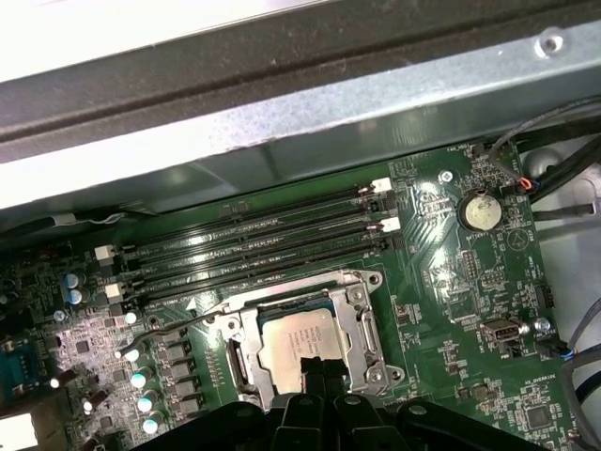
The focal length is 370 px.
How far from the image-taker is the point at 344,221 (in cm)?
20.5

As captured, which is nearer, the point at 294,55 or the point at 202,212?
the point at 294,55

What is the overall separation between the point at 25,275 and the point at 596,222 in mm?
336

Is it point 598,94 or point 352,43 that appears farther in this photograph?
point 598,94

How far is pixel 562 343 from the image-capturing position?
19.7 cm

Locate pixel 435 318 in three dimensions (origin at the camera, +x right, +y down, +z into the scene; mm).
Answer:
(76, 50, 209)

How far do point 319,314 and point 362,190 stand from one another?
71mm

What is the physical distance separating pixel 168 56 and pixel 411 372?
205 millimetres

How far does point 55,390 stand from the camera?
0.668ft

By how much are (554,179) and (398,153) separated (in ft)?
0.32

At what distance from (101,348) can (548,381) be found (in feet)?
0.84

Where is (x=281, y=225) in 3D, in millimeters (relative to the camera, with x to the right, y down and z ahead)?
(-11, -2, 206)

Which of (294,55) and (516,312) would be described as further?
(516,312)

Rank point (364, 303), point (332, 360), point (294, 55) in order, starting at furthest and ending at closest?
point (364, 303) → point (332, 360) → point (294, 55)

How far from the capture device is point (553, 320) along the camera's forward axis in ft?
0.69

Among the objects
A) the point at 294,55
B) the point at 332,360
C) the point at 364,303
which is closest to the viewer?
the point at 294,55

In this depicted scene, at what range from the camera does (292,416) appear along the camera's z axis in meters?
0.10

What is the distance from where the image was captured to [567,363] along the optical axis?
7.54 inches

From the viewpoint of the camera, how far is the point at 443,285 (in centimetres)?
20.8

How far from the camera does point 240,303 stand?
20.7 centimetres

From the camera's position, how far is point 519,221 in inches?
8.19

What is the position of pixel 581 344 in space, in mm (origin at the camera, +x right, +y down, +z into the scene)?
(170, 69, 222)

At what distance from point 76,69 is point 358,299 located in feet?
0.56
